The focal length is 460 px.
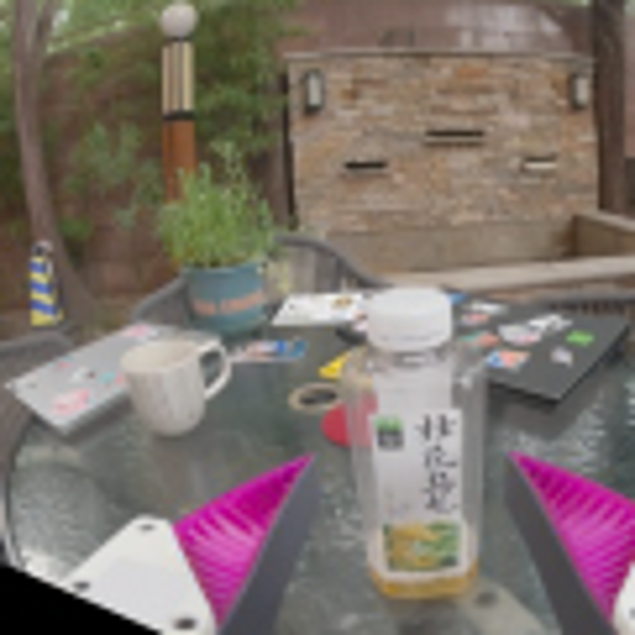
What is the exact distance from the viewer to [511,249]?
3571mm

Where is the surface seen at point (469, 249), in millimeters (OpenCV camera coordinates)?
(1237, -558, 3588)

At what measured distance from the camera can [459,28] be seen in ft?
10.146

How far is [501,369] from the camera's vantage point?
1.586ft

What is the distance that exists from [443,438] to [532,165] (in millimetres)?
3781

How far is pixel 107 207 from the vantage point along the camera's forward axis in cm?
344.0

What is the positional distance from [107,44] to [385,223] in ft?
8.709

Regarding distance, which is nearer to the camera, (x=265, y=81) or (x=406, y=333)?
(x=406, y=333)

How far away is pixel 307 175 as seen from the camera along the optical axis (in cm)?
345.3

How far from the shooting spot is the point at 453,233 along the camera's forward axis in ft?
11.659

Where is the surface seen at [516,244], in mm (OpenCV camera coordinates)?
(1658, -612, 3555)

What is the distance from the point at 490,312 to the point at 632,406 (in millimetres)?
290

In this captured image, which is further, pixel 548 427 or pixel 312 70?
pixel 312 70

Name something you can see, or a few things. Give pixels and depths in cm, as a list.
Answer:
- white mug (175,380): 44.9 cm
- labelled bottle (417,474): 21.2 cm

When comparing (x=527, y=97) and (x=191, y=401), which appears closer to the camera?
(x=191, y=401)

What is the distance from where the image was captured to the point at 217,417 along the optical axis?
1.661 feet

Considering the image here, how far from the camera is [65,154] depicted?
10.699ft

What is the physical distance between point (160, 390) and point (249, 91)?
2.793 metres
